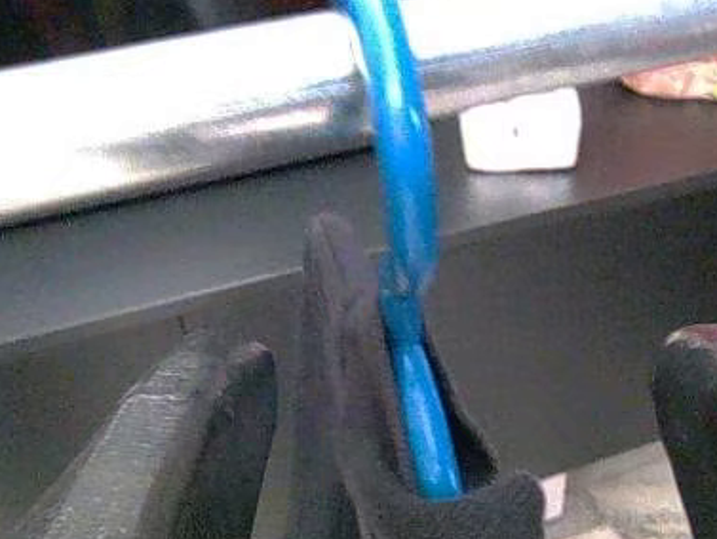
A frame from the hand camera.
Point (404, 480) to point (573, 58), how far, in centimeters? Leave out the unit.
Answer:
11.3
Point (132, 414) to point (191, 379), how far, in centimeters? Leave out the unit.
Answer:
0.9
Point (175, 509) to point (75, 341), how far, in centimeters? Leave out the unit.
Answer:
58.1
